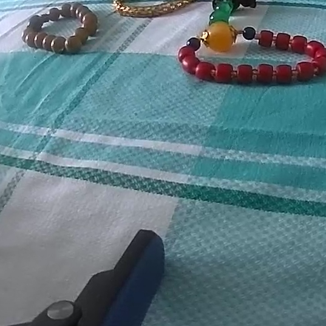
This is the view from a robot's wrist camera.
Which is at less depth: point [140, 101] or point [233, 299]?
point [233, 299]
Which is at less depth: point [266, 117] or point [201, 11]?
point [266, 117]
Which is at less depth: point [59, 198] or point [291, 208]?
point [291, 208]
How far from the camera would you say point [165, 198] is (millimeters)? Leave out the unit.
145
